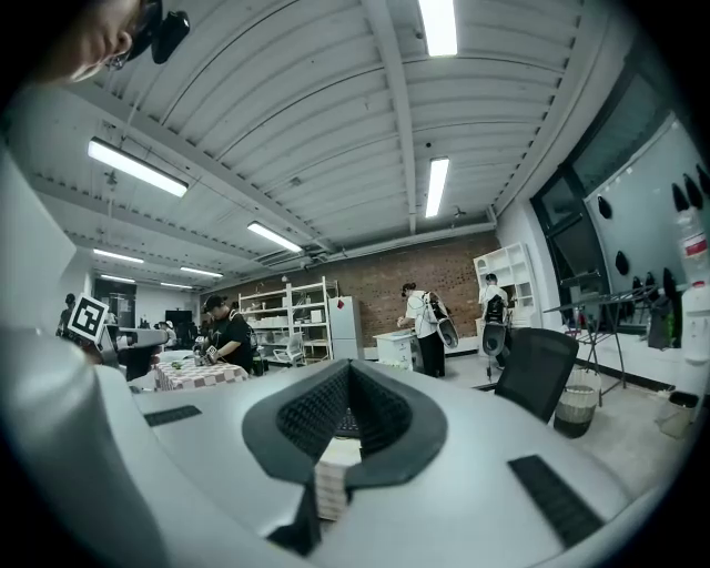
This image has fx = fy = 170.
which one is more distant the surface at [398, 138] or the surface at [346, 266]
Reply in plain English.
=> It would be the surface at [346, 266].
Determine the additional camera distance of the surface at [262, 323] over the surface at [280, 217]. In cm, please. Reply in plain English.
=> Just about 161 cm.
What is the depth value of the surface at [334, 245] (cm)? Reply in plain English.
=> 416 cm, roughly.
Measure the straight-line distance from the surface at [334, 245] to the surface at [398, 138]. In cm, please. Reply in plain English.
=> Looks like 294 cm.
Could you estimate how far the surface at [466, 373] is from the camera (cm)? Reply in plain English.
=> Roughly 216 cm from the viewpoint.
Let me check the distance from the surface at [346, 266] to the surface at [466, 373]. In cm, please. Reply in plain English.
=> Estimated: 332 cm.
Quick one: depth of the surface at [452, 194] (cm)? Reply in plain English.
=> 247 cm from the camera.
